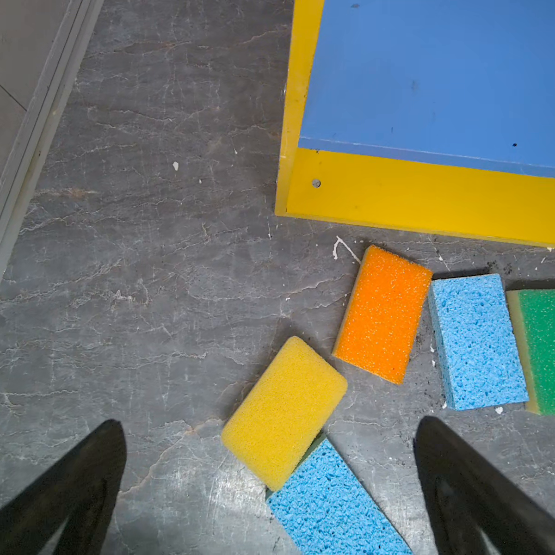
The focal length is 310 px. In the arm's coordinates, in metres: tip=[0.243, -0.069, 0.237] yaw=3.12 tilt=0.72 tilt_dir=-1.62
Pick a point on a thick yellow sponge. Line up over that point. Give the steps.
Thick yellow sponge: at (274, 426)
Going straight down, the gripper lands at: (263, 381)
Gap right in the image: about 0.010 m
Gap up in the image: about -0.036 m
Image right, in the arm's axes = (cos(yaw), sin(yaw)) = (cos(3.12), sin(3.12)) = (-1.000, 0.022)
Image up, in the arm's axes = (-sin(yaw), cos(yaw)) = (-0.022, -1.000)
Move = gap right * image right + gap up * image up = 0.010 * (-1.000, 0.022) + (-0.036) * (-0.022, -1.000) = (-0.009, 0.036) m
New position = tip + move = (0.243, -0.069) + (-0.009, 0.036) = (0.234, -0.033) m
Length of the move = sqrt((-0.009)^2 + 0.036^2) = 0.037 m
Lined up before the move (within 0.02 m)? 0.037 >= 0.02, so no
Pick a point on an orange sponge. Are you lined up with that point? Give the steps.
Orange sponge: at (379, 328)
Going straight down, the gripper lands at: (263, 381)
Gap right in the image: about 0.116 m
Gap up in the image: about 0.046 m
Image right, in the arm's axes = (cos(yaw), sin(yaw)) = (cos(3.12), sin(3.12)) = (-1.000, 0.022)
Image up, in the arm's axes = (-sin(yaw), cos(yaw)) = (-0.022, -1.000)
Move = gap right * image right + gap up * image up = 0.116 * (-1.000, 0.022) + 0.046 * (-0.022, -1.000) = (-0.117, -0.043) m
New position = tip + move = (0.243, -0.069) + (-0.117, -0.043) = (0.126, -0.112) m
Length of the move = sqrt((-0.117)^2 + (-0.043)^2) = 0.125 m
Lined up (within 0.02 m)? 0.125 >= 0.02, so no
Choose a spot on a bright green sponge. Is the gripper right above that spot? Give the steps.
Bright green sponge: at (548, 313)
Going straight down, the gripper lands at: (263, 381)
Gap right in the image: about 0.291 m
Gap up in the image: about 0.059 m
Image right, in the arm's axes = (cos(yaw), sin(yaw)) = (cos(3.12), sin(3.12)) = (-1.000, 0.022)
Image up, in the arm's axes = (-sin(yaw), cos(yaw)) = (-0.022, -1.000)
Move = gap right * image right + gap up * image up = 0.291 * (-1.000, 0.022) + 0.059 * (-0.022, -1.000) = (-0.292, -0.053) m
New position = tip + move = (0.243, -0.069) + (-0.292, -0.053) = (-0.049, -0.122) m
Length of the move = sqrt((-0.292)^2 + (-0.053)^2) = 0.297 m
Lined up (within 0.02 m)? 0.297 >= 0.02, so no
